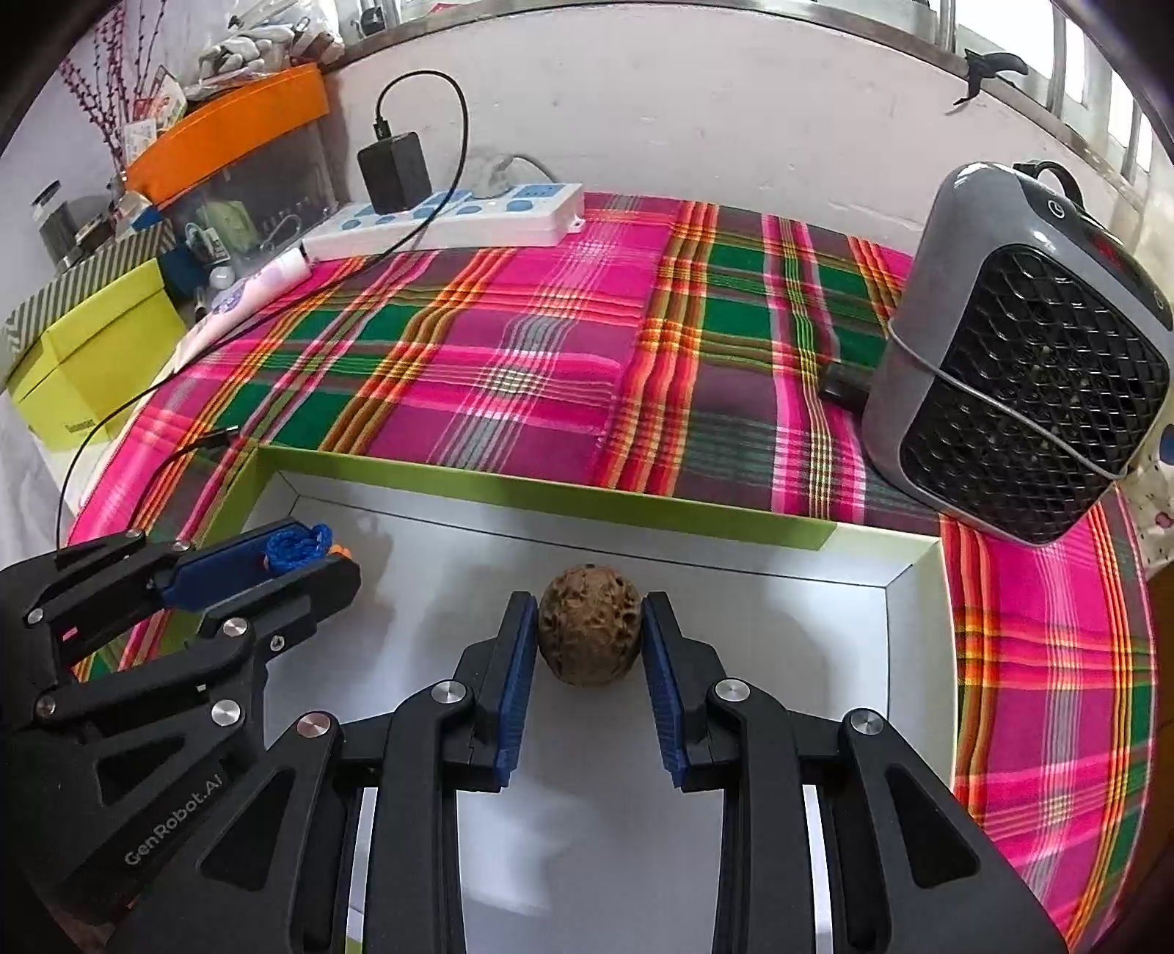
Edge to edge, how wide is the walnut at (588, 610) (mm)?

about 25 mm

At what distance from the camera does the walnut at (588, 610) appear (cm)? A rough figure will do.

about 10 cm

